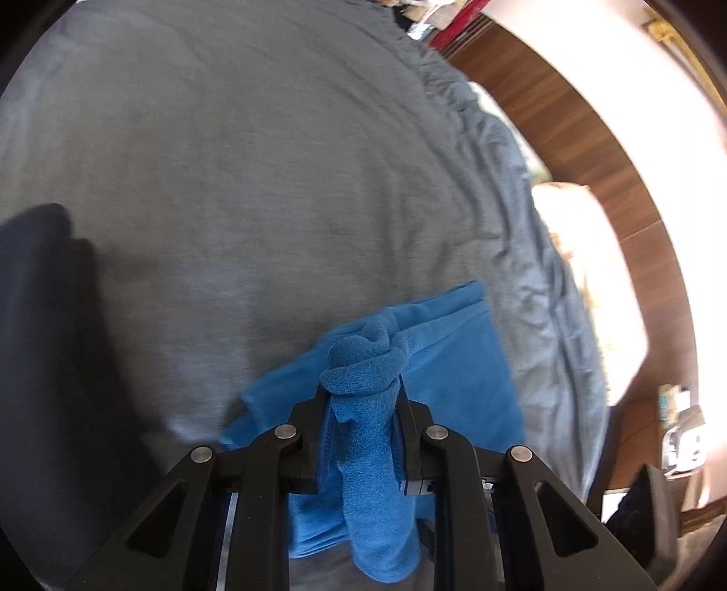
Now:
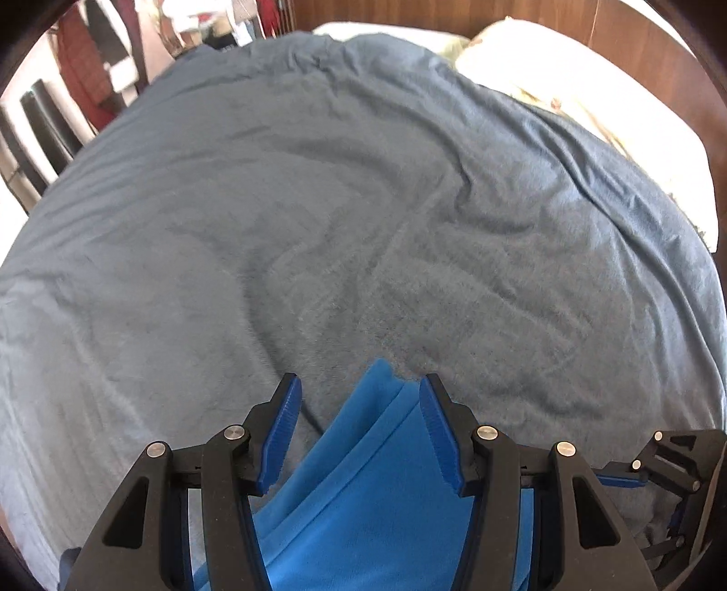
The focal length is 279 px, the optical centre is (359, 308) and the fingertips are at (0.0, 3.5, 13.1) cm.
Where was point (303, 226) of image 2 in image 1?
[427, 194]
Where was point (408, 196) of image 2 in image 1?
[479, 231]
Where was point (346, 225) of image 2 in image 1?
[444, 215]
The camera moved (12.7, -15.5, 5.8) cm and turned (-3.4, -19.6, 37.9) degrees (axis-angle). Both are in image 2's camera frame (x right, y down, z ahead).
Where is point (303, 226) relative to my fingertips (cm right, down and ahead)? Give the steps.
In image 1: (427, 194)
Lens distortion: small
Corrected for the turn = (427, 194) rotated by (3.4, 19.6, -37.9) degrees = (429, 110)
Shift in x = 429 − 303 = 126 px
Pixels from centre = 429 − 359 = 70 px
Depth = (focal length × move right − pixels from centre × move ahead) ÷ shift = (279 × 12.7 − 70 × 5.8) ÷ 126 = (3543.3 − 406) ÷ 126 = 3137.3 ÷ 126 = 24.9 cm
Right of the camera ≈ -5.2 cm
Down from the camera ≈ -7.7 cm
From the fingertips = (right, down, depth) − fingertips = (-5.2, -7.7, 24.9) − (0.0, 3.5, 13.1) = (-5.2, -11.2, 11.8) cm
If I closed now, would that point be between the fingertips? no
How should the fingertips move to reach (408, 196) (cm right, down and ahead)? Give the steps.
In image 1: (479, 231)
Lens distortion: too large to triangulate
Estimated depth ≈ 25.3 cm
Right of the camera ≈ 4.8 cm
Down from the camera ≈ -10.9 cm
From the fingertips = (right, down, depth) − fingertips = (4.8, -10.9, 25.3) − (0.0, 3.5, 13.1) = (4.8, -14.4, 12.2) cm
If I closed now, would that point be between the fingertips? no
